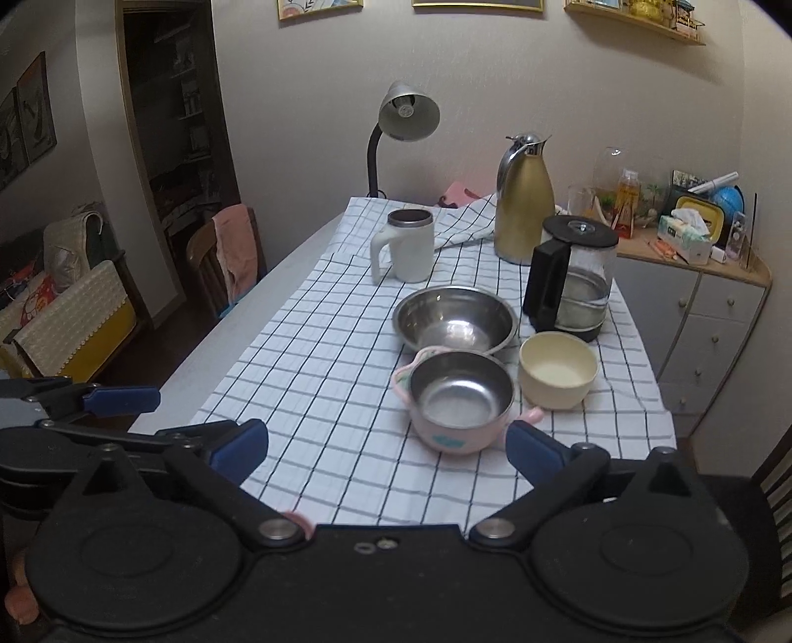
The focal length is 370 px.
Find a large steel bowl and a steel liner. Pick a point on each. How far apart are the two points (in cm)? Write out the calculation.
Large steel bowl: at (456, 316), depth ≈ 60.2 cm
Steel liner: at (460, 395), depth ≈ 45.6 cm
Gap in the image plane ≈ 11.0 cm
Depth gap = 60.2 − 45.6 = 14.6 cm
Distance = √(gap in the image plane² + depth gap²) = √(11.0² + 14.6²) = 18.3 cm
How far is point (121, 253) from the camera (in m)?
1.627
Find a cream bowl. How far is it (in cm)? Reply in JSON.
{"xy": [556, 369], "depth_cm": 49.6}
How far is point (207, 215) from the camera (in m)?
3.065
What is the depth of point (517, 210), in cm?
72.0
